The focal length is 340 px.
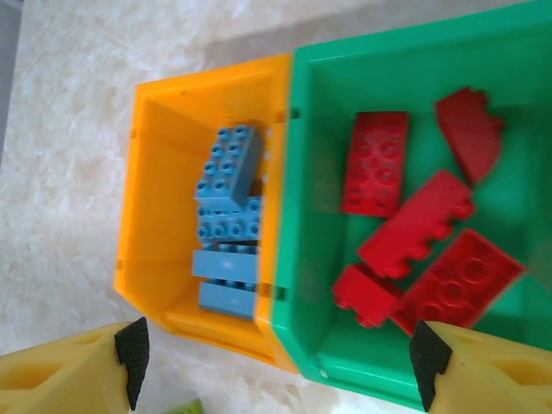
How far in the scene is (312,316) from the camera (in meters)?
0.182

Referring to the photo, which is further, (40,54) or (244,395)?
(40,54)

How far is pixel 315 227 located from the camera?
7.11 inches

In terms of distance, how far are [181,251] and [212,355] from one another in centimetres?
9.0

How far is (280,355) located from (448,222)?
4.85 inches

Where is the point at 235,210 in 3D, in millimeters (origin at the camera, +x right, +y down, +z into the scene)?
(-30, 0, 247)

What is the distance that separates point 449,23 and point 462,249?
4.23 inches

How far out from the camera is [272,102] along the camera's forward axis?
0.178 meters

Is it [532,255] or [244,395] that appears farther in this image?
[244,395]

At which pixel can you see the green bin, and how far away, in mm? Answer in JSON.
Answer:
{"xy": [319, 172], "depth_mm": 183}

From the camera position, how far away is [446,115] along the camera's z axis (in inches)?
6.97

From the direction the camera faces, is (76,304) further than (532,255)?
Yes

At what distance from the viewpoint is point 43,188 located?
42.7cm

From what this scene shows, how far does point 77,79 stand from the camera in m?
0.412

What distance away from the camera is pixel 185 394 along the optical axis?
0.287m

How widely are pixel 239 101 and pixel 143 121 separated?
67 millimetres

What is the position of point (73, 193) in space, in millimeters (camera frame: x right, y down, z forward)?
(-237, -20, 393)

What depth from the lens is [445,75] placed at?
164mm
